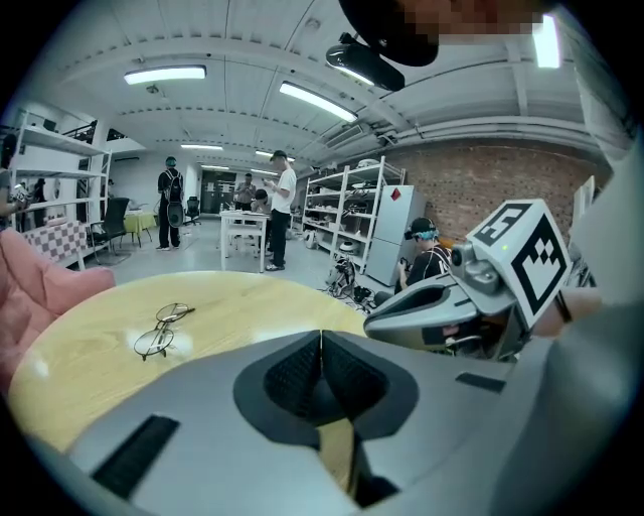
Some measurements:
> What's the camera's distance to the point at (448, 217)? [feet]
The distance between the lens and the point at (448, 217) is 6.0 feet.
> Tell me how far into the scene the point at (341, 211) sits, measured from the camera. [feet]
From where the picture was taken, the point at (341, 211) is about 10.1 feet away.
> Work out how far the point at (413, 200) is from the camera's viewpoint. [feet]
Along the camera's viewing axis, the point at (413, 200) is 6.0 feet out.
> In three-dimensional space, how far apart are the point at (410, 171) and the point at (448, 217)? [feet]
From the point at (410, 171) to the point at (448, 217) it is 3.6 feet.
